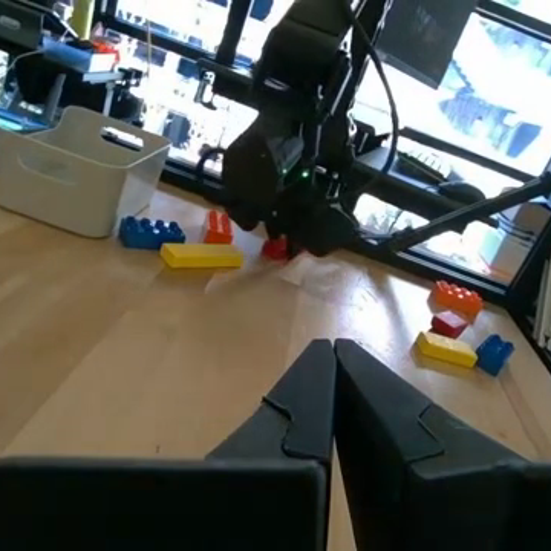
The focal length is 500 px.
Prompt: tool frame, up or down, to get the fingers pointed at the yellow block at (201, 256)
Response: For pointing at the yellow block at (201, 256), the required vertical shift in gripper coordinates is down.

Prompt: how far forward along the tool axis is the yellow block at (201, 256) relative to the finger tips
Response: 41.1 centimetres ahead.

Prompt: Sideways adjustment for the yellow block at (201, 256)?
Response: For the yellow block at (201, 256): 9.8 centimetres to the left.

